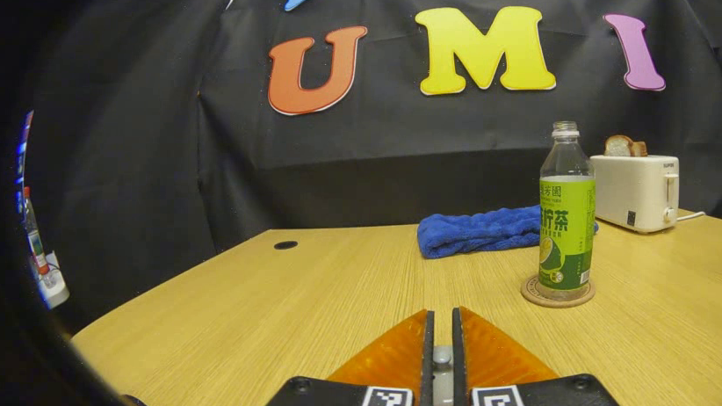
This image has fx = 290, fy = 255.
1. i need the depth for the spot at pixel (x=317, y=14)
Looks like 68.9 centimeters.
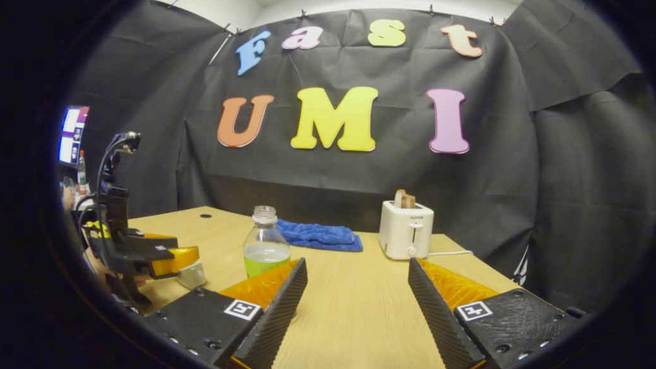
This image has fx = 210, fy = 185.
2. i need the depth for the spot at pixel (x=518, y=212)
Looks like 55.8 centimeters.
